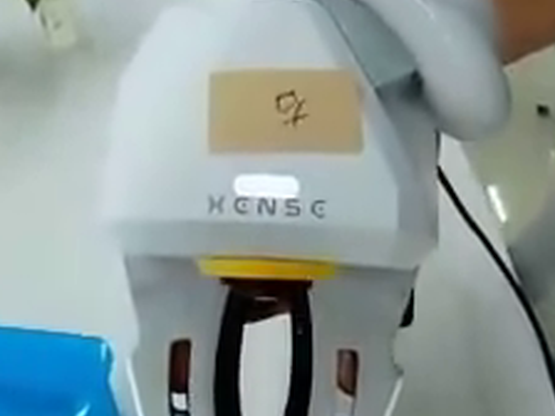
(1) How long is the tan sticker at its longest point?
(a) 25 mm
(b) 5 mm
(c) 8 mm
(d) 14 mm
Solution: a
